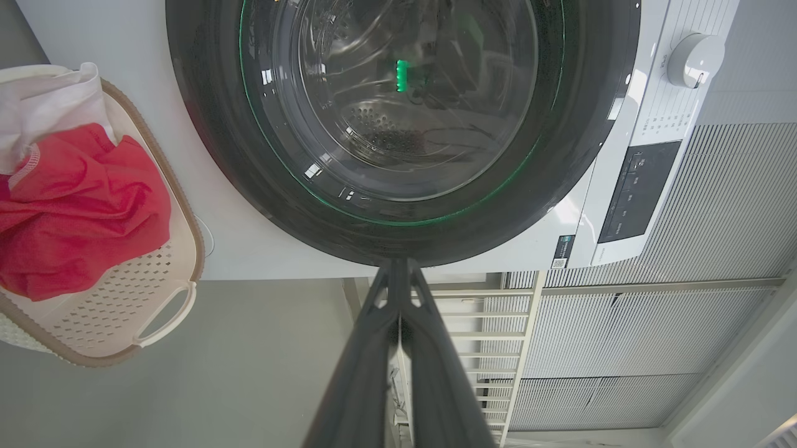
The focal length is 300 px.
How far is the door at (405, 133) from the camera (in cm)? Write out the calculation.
Real size ≈ 47.9 cm
Endpoints: (199, 133), (608, 133)
Apparent size = 608 - 199 = 409 px
Distance from the camera = focal length * real size / apparent size = 300 * 47.9 / 409 = 35.1 cm
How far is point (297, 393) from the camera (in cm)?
108.1
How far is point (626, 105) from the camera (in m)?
0.365
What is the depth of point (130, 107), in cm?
35.3
